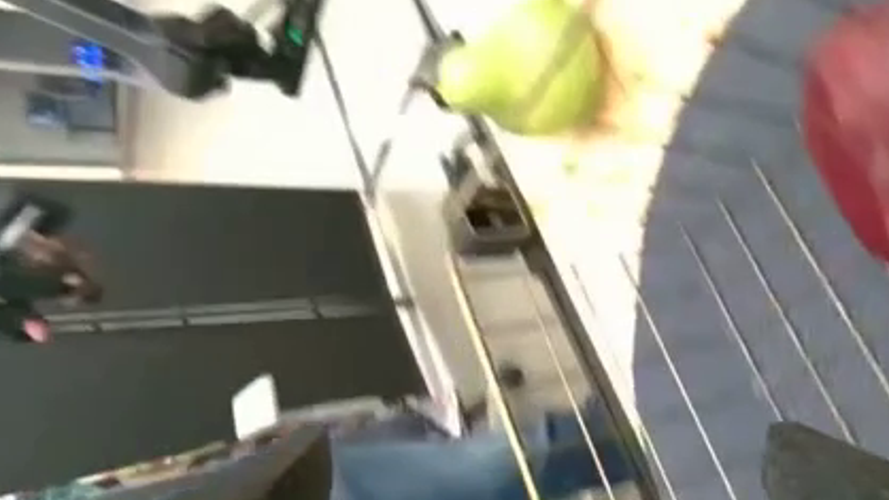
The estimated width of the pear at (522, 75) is 8.9 cm.
